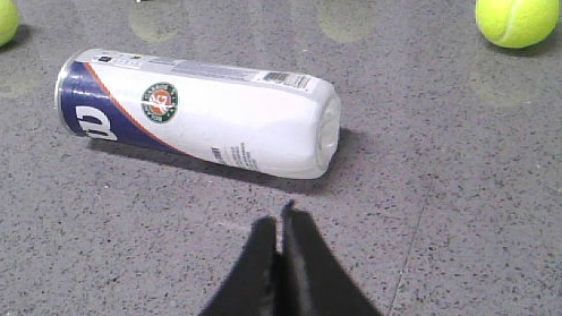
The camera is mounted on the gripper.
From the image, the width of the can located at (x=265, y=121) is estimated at seven centimetres.
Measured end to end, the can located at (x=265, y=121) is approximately twenty-one centimetres.
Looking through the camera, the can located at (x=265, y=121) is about thirty-six centimetres away.
